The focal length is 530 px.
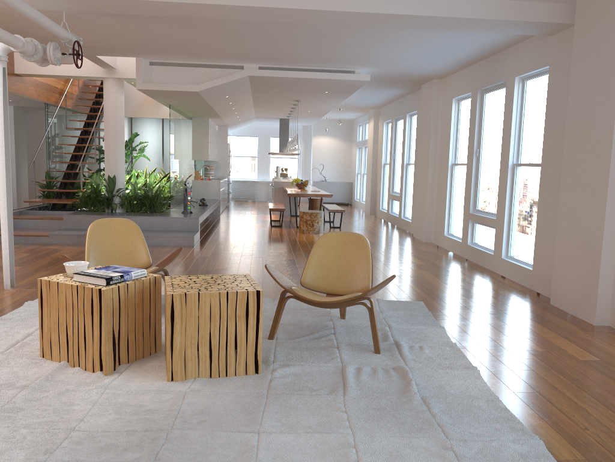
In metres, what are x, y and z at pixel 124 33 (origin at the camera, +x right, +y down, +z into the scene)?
(-2.12, -2.29, 6.18)

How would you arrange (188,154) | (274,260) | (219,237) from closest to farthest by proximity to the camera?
(274,260) → (219,237) → (188,154)

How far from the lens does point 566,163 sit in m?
4.90

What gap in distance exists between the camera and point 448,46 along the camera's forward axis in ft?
20.8

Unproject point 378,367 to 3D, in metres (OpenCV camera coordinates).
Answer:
(0.45, 0.85, 3.34)

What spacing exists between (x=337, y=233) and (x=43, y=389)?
2.32m

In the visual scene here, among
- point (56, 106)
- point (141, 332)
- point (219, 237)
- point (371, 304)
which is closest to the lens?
point (141, 332)

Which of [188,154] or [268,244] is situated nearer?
[268,244]

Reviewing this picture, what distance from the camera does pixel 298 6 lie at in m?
4.72

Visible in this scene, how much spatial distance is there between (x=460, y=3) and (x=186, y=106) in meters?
6.23

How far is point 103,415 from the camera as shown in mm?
2630

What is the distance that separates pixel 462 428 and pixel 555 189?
348 cm

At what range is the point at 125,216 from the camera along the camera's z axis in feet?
27.5

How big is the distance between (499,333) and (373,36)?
3.58 meters

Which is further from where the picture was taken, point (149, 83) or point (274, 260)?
point (149, 83)

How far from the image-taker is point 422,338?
3.95m

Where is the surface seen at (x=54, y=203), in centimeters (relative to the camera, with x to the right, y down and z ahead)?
(-419, -46, 882)

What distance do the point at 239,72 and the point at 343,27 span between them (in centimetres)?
255

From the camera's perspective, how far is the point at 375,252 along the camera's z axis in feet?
25.7

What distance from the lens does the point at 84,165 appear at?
10.2 meters

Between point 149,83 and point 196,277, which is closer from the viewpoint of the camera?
point 196,277

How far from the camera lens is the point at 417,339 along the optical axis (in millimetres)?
3929

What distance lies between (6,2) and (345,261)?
3.17m
